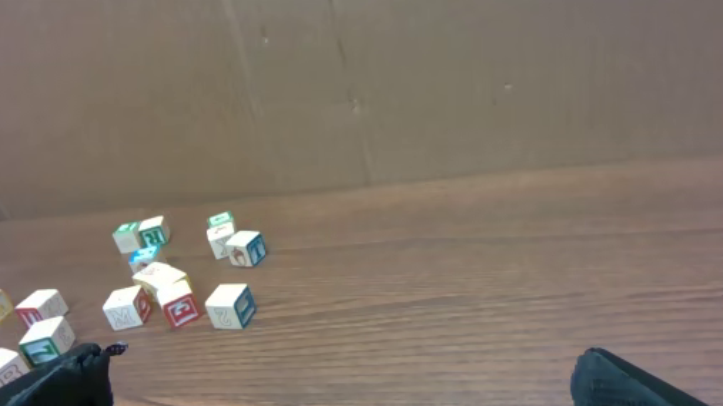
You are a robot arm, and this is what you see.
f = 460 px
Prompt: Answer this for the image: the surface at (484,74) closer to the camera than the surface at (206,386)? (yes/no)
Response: No.

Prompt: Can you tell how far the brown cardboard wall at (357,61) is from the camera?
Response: About 58.5 cm.

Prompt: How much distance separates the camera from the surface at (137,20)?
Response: About 63.0 cm.

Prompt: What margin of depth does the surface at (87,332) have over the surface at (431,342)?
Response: About 10.7 cm.

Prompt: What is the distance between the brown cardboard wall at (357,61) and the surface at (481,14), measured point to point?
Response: About 15.7 cm.

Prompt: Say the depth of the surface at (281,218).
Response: About 61.6 cm.

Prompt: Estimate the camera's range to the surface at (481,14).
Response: About 53.0 cm.

